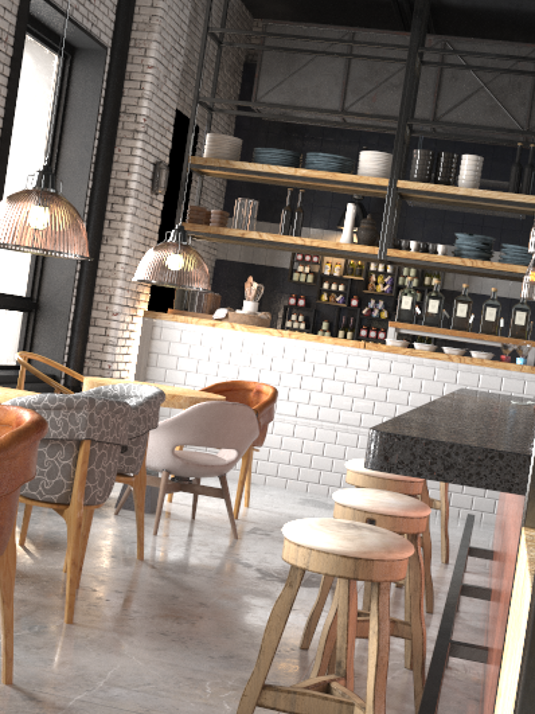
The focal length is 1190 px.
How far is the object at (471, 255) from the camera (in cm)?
1050.3
